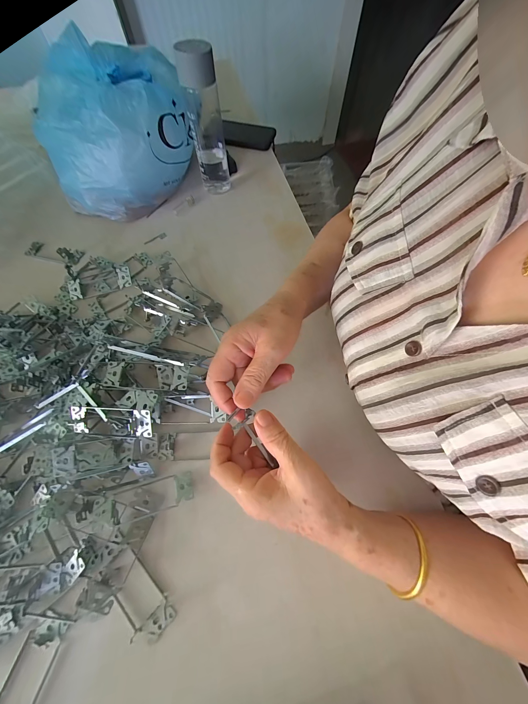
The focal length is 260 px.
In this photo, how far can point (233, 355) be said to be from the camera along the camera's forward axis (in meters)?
0.260

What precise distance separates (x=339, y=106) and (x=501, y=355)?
213.1 centimetres

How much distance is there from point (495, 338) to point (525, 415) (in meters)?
0.048

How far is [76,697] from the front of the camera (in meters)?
0.244

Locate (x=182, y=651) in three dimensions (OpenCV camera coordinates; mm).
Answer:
(-80, 294, 253)

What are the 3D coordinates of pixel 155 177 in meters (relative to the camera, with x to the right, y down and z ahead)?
(-0.200, -0.321, 0.473)

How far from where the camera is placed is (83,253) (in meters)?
0.477

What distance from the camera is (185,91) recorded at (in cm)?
41.2

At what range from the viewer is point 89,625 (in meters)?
0.264

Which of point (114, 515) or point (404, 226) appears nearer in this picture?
point (404, 226)

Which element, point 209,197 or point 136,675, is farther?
point 209,197

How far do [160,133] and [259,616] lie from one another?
0.687 m

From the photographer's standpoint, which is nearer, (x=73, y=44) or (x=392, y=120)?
(x=392, y=120)

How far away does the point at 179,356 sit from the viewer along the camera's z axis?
14.78 inches

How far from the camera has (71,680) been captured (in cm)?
24.8

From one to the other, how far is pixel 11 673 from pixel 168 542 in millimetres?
171

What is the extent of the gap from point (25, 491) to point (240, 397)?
0.956ft

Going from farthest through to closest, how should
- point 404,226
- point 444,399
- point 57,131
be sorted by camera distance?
point 57,131, point 404,226, point 444,399

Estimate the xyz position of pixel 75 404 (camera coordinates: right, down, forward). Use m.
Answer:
(-0.233, 0.065, 0.319)

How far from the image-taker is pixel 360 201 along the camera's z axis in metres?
0.326

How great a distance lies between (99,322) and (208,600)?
0.379 metres

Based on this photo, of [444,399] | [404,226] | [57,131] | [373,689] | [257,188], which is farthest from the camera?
[257,188]

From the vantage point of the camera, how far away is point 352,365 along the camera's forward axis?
263 millimetres
